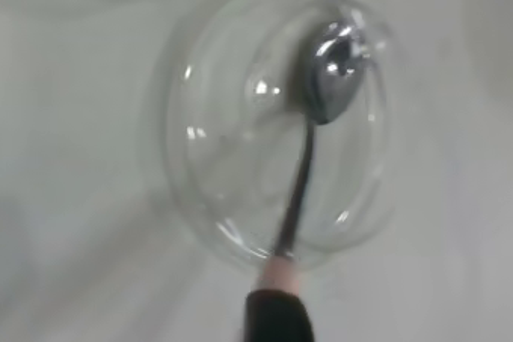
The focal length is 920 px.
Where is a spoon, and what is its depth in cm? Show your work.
Location: (332, 59)
Opposite edges: (282, 256), (344, 18)
Span in the image = sqrt((344 - 282)^2 + (256 - 18)^2) = 246 px
True span ≈ 8.1 cm
Depth = focal length * true span / span in the image = 920 * 8.1 / 246 = 30.3 cm
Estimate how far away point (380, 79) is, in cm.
31.8
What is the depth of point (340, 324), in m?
0.308
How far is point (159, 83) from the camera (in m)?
0.259
